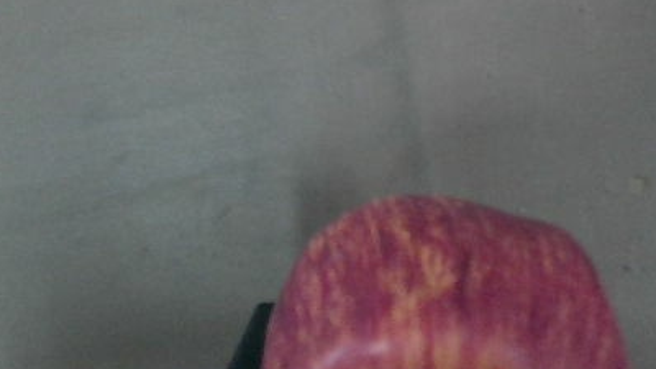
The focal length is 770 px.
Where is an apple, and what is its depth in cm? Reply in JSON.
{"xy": [445, 348], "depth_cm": 10.7}
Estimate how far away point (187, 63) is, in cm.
17.9
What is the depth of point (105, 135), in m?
0.18
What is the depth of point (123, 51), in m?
0.18
